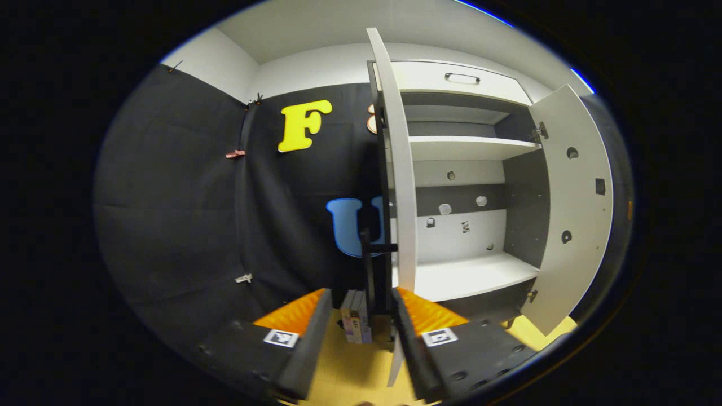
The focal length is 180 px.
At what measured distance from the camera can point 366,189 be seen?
806 mm

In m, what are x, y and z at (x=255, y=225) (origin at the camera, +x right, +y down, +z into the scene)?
(-0.534, 0.122, 0.799)

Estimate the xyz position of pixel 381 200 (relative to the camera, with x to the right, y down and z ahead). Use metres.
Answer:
(0.091, -0.021, 0.807)

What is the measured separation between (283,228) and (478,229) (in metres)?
0.89

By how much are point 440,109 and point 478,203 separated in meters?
0.43

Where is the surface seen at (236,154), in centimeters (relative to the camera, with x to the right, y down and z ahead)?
(-62.3, -28.6, 71.4)

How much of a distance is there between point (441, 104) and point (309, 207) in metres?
0.73

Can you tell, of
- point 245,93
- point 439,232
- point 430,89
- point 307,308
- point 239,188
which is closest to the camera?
point 307,308

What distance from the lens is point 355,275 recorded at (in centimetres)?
85.1

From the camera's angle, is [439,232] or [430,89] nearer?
[430,89]

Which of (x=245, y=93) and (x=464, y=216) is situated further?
(x=245, y=93)

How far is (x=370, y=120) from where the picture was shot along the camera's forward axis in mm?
782

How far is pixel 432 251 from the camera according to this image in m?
0.66

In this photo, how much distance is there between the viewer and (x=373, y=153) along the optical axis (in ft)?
2.60

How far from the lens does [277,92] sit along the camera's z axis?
2.936 feet

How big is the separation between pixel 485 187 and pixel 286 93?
1.19 metres

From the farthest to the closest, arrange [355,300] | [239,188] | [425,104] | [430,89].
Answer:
1. [239,188]
2. [355,300]
3. [425,104]
4. [430,89]

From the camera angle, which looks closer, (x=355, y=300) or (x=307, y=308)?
(x=307, y=308)

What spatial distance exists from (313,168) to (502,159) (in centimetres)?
84.7

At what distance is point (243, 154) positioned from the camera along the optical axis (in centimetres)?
76.8

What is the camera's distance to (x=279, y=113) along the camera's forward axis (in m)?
0.81

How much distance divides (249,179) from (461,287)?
1.03 meters

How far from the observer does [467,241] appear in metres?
0.64
